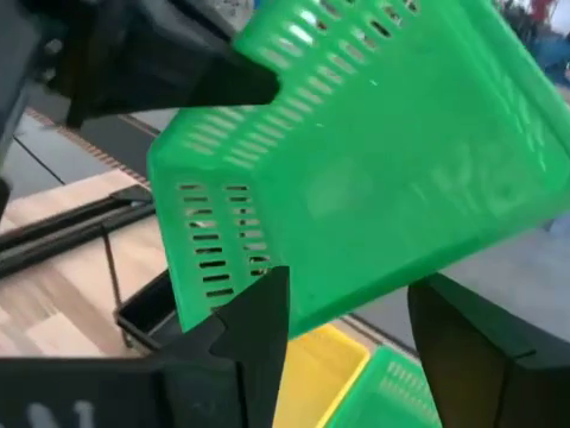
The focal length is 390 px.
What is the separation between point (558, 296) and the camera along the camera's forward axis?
204.0 centimetres

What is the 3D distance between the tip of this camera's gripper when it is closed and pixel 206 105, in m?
0.102

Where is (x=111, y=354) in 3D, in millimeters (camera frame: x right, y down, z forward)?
(-213, 173, 487)

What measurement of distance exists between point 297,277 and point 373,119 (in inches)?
3.57

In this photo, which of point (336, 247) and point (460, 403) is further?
point (336, 247)

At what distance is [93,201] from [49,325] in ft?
0.947

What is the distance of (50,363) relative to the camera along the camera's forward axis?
0.036 metres

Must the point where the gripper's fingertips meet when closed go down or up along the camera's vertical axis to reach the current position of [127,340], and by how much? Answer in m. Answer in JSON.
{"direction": "down", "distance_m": 0.139}

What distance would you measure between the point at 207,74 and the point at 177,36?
0.020 metres

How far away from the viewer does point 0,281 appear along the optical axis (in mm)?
564

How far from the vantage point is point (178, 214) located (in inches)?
7.78

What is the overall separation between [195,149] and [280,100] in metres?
0.052

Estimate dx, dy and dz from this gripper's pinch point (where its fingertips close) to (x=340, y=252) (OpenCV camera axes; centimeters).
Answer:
(0.9, 0.0, 8.2)

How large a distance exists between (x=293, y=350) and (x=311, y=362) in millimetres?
27

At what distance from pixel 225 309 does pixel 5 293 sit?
0.604 m

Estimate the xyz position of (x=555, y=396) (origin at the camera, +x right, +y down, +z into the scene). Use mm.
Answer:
(37, 25, 49)

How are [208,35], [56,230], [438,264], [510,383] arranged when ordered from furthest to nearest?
[56,230]
[208,35]
[438,264]
[510,383]

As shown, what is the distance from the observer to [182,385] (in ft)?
0.126

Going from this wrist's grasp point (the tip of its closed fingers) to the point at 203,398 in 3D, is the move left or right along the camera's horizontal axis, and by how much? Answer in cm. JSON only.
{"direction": "left", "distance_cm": 2.8}

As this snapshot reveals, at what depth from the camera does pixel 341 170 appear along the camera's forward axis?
0.617ft

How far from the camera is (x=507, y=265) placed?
2.232m

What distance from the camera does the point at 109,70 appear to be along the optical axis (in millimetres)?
129

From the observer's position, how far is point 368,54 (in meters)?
0.160

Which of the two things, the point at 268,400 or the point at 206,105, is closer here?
the point at 268,400

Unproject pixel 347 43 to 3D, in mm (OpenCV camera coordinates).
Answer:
(26, -72, 160)

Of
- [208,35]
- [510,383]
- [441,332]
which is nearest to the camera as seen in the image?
[510,383]

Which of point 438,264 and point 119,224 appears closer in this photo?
point 438,264
